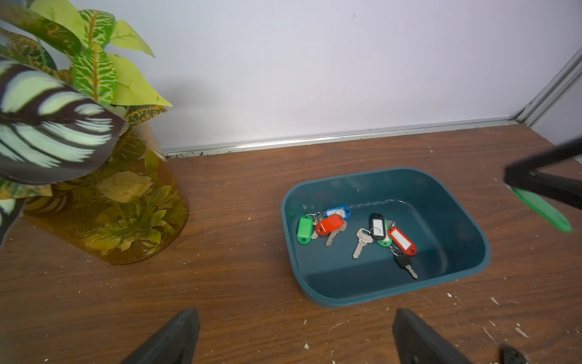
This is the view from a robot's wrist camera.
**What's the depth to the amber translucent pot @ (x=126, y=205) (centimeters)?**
About 24.2 centimeters.

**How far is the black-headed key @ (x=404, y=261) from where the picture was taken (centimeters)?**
About 29.8 centimeters.

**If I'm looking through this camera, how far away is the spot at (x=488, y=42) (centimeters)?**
About 39.9 centimeters.

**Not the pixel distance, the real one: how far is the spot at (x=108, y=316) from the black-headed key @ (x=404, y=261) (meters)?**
About 0.402 meters.

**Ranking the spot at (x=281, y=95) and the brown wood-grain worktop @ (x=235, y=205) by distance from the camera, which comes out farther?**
The spot at (x=281, y=95).

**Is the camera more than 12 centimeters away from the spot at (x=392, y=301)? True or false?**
True.

